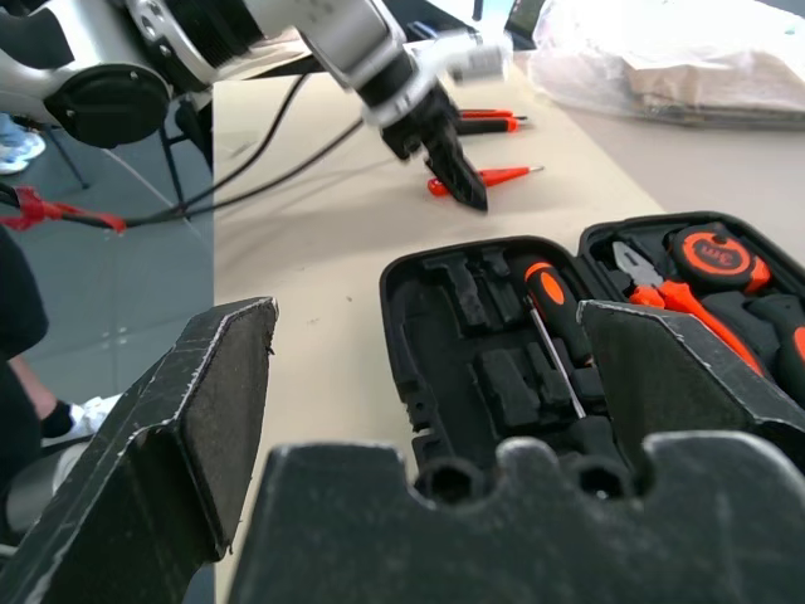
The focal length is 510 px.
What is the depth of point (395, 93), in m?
0.383
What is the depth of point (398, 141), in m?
0.418
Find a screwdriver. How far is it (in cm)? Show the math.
Location: (555, 301)
Edges: (544, 317), (576, 297)
Size in pixels = sqrt((576 - 544)**2 + (317 - 297)**2) = 38 px
Actual size ~ 2.6 cm
Depth = focal length * actual size / size in pixels = 510 * 2.6 / 38 = 34.9 cm
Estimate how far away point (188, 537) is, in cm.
6.4
